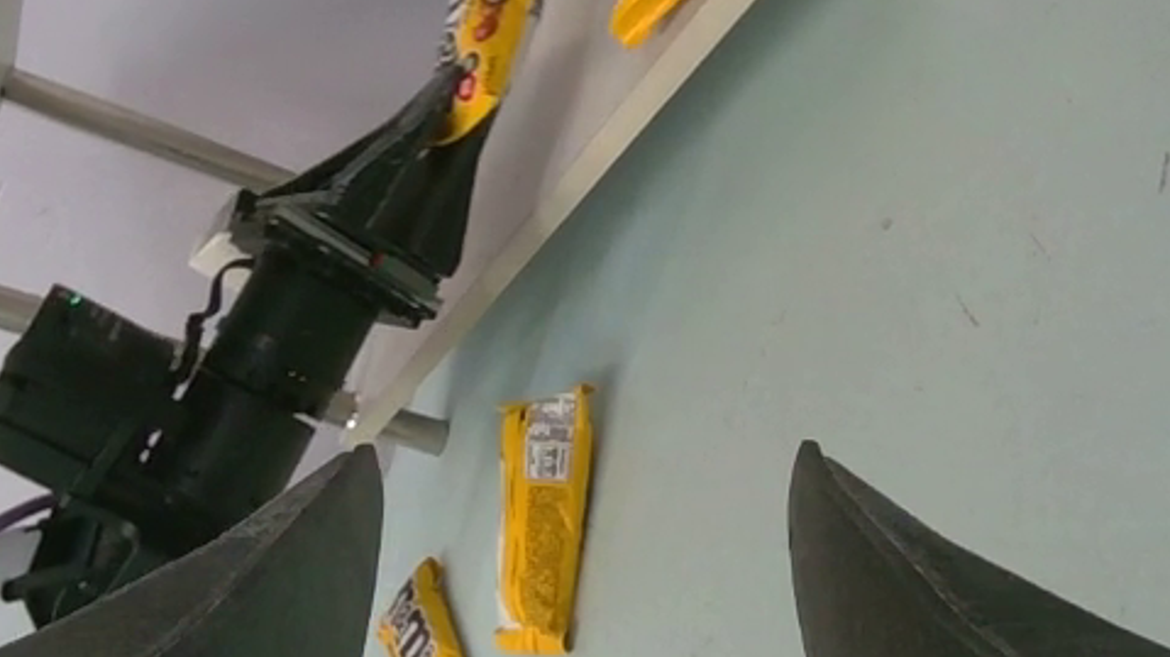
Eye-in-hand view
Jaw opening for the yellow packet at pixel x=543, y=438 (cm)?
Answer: 3.8 cm
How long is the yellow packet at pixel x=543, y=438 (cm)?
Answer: 11.7 cm
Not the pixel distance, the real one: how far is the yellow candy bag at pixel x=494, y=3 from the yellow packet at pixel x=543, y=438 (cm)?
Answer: 19.5 cm
